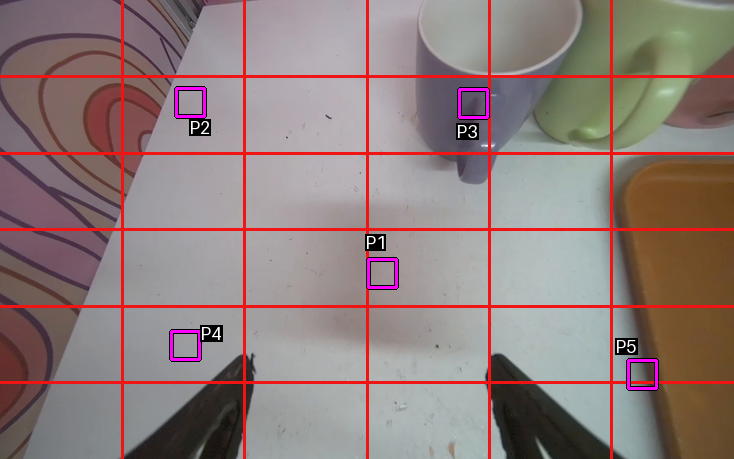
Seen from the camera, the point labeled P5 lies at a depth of 15.1 cm.
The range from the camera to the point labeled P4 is 19.9 cm.
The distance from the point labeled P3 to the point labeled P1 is 12.0 cm.
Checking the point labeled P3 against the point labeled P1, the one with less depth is the point labeled P3.
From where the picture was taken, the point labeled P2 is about 28.1 cm away.
